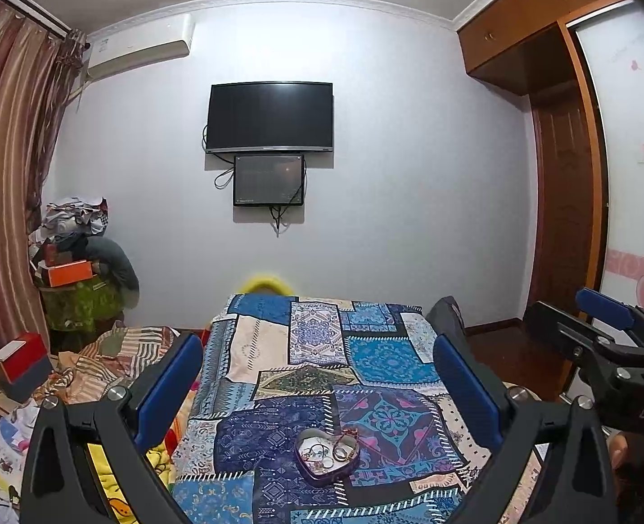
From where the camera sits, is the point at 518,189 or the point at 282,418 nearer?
the point at 282,418

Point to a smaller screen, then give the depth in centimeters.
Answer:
[269, 181], 146.0 centimeters

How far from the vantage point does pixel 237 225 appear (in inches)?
61.36

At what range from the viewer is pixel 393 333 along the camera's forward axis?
89.6cm

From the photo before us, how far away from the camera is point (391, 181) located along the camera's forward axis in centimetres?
162.1

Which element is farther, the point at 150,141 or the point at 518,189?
the point at 518,189

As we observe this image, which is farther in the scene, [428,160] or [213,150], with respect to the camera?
[428,160]

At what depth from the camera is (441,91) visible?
1.544m

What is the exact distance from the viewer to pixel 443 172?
1652 millimetres

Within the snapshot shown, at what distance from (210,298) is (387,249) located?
1.146 metres

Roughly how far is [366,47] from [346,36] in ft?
0.522

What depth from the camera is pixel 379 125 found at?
154.5 centimetres

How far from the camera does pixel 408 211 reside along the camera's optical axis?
1.668 m

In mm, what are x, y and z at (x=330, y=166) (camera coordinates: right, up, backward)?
(51, 557, -1561)

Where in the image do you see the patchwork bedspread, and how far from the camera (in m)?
[317, 371], 0.640 m

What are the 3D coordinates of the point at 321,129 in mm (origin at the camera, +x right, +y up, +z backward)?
(-1, 752, -1446)

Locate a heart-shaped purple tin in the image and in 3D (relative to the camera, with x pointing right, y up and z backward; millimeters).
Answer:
(326, 454), at (8, -292, -347)

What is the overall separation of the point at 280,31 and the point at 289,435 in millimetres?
2049

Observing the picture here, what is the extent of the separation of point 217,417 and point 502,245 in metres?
2.151

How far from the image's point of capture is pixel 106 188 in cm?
137.8

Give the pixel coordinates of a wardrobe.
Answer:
(636, 93)

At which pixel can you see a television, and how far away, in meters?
[271,116], 1.395 meters
